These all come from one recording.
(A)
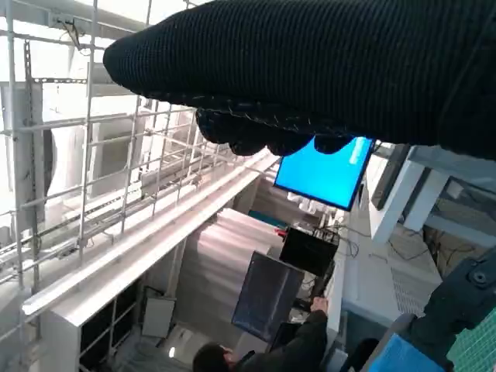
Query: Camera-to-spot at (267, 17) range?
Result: 6.0 cm
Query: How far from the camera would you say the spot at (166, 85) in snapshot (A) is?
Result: 7.5 cm
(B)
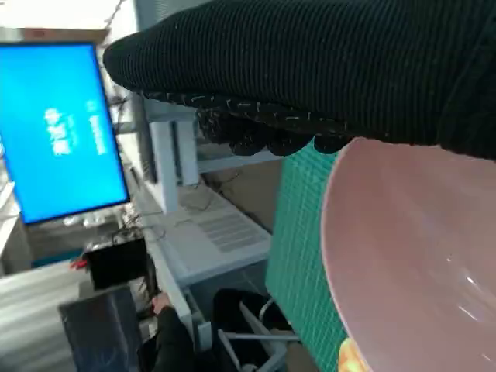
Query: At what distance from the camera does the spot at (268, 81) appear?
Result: 6.7 cm
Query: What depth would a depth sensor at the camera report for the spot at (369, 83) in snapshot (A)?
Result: 5.5 cm
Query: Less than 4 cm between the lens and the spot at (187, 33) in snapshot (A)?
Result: no
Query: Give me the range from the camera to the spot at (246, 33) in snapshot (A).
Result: 6.1 cm
